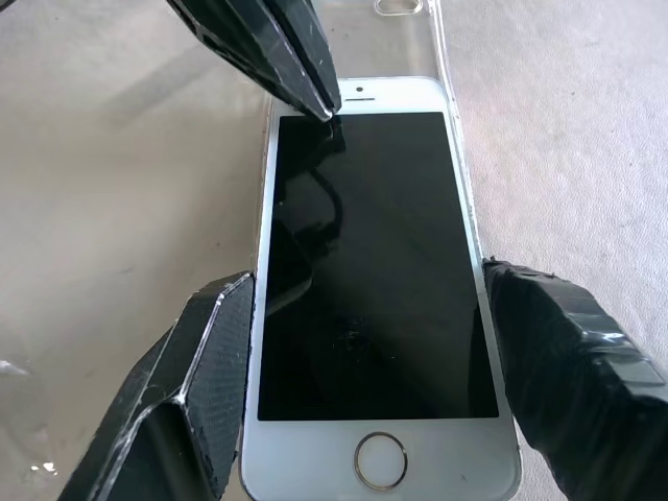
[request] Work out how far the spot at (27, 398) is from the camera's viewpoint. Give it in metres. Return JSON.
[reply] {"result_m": 0.114}
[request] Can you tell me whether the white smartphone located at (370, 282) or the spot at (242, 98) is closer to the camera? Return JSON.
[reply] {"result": "white smartphone located at (370, 282)"}
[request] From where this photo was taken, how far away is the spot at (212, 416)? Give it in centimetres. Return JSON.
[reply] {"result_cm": 6.8}
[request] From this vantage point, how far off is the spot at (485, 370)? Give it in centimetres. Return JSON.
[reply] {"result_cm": 8.8}
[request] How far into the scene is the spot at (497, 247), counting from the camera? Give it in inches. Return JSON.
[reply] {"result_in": 4.9}
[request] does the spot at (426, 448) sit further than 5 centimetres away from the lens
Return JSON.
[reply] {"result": true}
